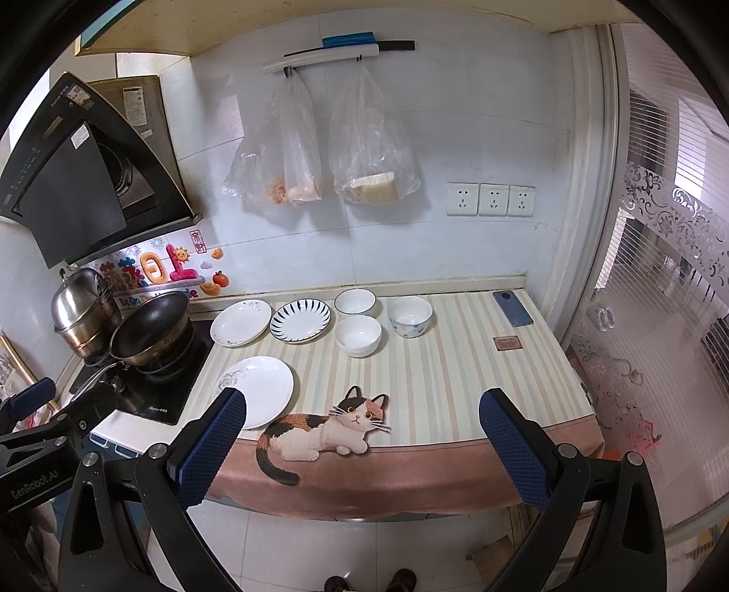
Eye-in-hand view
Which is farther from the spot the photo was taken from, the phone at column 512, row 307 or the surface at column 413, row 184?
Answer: The phone at column 512, row 307 is further away.
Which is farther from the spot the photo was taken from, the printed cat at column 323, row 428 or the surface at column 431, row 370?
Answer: The surface at column 431, row 370 is further away.
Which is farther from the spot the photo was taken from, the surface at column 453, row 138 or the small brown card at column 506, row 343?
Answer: The small brown card at column 506, row 343 is further away.
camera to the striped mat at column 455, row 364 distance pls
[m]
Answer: Roughly 0.623m from the viewpoint.
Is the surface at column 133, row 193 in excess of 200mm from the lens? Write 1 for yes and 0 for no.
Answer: 1
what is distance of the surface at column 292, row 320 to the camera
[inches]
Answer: 31.8in from the camera.
